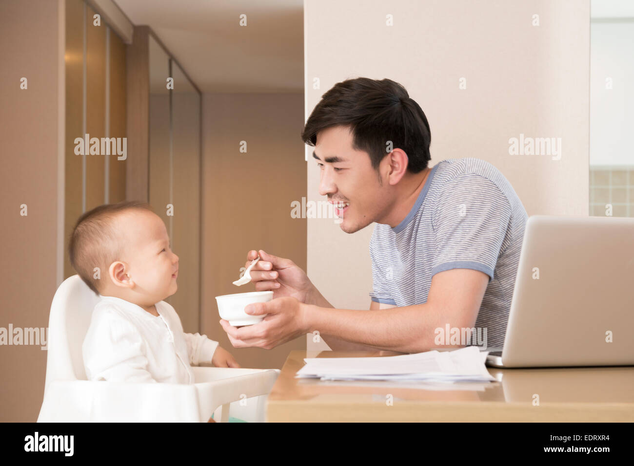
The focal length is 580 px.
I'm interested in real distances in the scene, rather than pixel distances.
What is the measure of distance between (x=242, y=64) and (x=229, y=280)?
2071 millimetres

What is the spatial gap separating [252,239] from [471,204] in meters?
4.66

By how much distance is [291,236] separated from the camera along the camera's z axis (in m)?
5.77

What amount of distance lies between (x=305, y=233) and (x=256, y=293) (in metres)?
4.76

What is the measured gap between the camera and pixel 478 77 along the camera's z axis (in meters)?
2.50

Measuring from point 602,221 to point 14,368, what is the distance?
9.63 feet

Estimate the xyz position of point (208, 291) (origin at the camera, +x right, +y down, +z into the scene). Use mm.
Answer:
(-1080, 585, 5723)

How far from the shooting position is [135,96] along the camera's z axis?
409cm

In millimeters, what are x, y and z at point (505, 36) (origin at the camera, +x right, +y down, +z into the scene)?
(815, -850, 2498)

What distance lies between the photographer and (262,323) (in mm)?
1014

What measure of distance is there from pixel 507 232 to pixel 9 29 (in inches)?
114

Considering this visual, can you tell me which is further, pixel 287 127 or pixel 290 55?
pixel 287 127

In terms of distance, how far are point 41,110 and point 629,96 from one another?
134 inches

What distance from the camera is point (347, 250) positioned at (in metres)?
2.55

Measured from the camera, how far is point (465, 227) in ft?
3.83

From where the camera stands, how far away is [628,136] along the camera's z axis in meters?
3.58

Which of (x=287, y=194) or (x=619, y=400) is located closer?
(x=619, y=400)

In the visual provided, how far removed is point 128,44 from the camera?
4.15m

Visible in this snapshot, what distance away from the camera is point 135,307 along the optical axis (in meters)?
1.27

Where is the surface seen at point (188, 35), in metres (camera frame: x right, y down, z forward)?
(-0.97, -1.49, 4.36)
